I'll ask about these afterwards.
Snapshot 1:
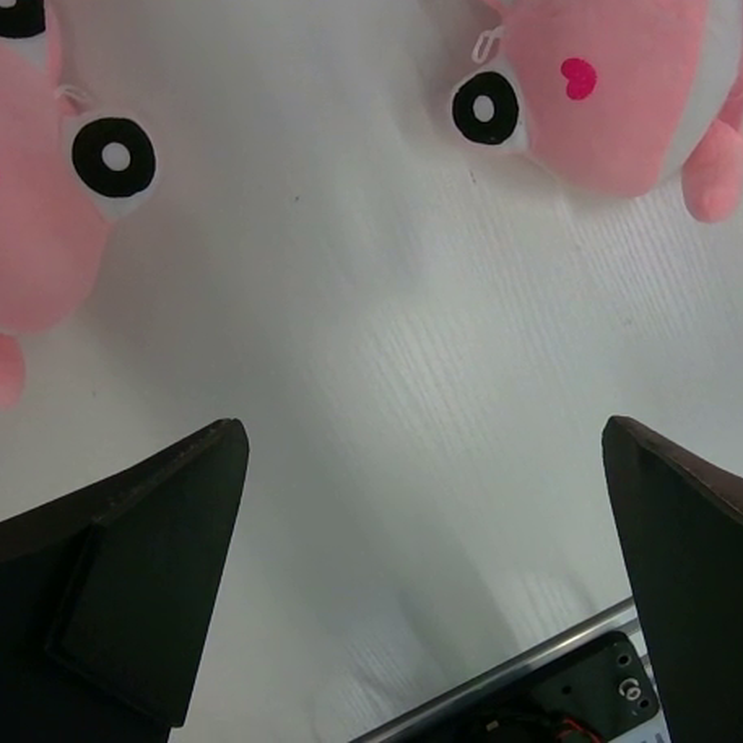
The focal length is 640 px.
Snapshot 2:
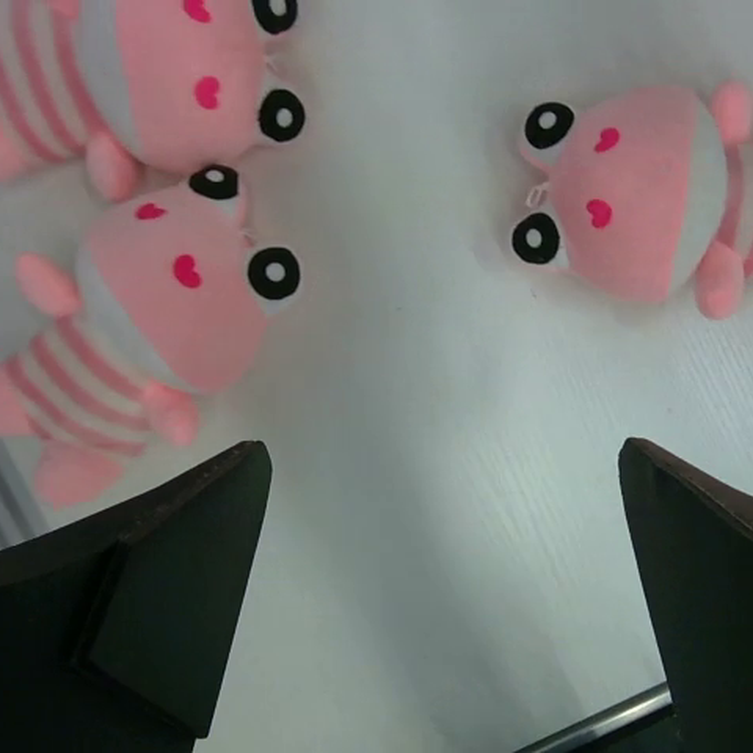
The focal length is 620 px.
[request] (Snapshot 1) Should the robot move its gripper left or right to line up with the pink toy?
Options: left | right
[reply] right
